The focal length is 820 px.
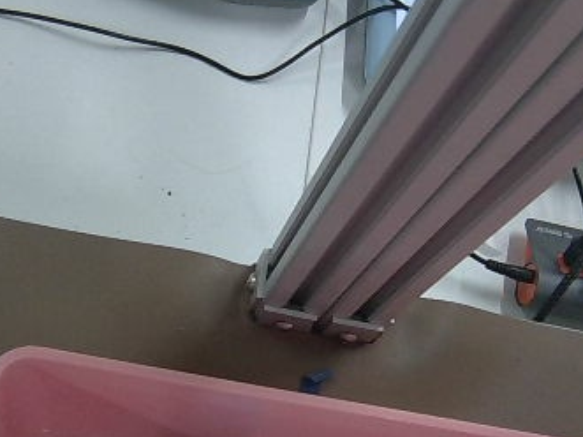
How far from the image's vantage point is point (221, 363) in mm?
391

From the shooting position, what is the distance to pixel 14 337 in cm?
37.3

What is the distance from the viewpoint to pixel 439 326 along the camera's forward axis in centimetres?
42.6

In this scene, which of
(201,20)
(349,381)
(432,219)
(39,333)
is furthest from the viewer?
(201,20)

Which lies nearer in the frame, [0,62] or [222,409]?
[222,409]

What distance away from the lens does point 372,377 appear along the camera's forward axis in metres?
0.406

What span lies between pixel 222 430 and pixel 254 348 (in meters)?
0.071

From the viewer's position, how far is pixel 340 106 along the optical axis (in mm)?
601

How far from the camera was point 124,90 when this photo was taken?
566 millimetres

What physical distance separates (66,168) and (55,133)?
0.087 ft

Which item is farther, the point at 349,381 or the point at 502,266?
the point at 502,266

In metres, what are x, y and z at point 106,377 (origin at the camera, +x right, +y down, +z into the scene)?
(-0.066, 0.057, 0.287)

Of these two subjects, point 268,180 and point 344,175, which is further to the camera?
point 268,180

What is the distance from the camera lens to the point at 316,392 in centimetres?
39.4

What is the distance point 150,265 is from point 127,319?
0.099ft

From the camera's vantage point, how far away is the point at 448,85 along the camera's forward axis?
0.224 metres

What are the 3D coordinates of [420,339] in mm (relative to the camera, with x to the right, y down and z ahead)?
(66, 62, 421)

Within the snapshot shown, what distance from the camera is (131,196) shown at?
1.756 feet

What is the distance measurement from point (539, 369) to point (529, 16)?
0.276m

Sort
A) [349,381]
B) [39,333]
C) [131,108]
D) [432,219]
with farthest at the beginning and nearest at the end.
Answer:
[131,108] → [349,381] → [39,333] → [432,219]

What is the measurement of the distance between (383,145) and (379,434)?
0.124 metres

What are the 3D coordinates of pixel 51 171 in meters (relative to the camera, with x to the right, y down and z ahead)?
(-0.155, -0.030, 0.529)

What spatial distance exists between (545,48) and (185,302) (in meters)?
0.241
